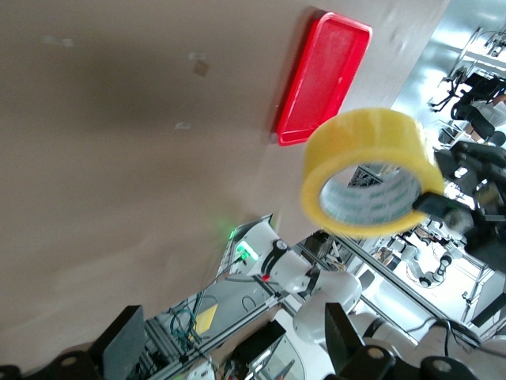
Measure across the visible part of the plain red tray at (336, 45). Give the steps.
Actual span ≈ 32.9 cm
Opposite edges: (302, 141), (346, 17)
Span in the image = √((346 − 302)² + (141 − 17)²) = 132 px
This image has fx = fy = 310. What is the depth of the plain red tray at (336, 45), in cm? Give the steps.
Distance = focal length × actual span / span in the image = 310 × 32.9 / 132 = 77.3 cm
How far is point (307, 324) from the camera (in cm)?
82.2
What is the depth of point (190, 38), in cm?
49.5
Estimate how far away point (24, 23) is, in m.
0.344
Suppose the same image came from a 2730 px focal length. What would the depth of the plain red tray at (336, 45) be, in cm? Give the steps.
Distance = focal length × actual span / span in the image = 2730 × 32.9 / 132 = 680.4 cm
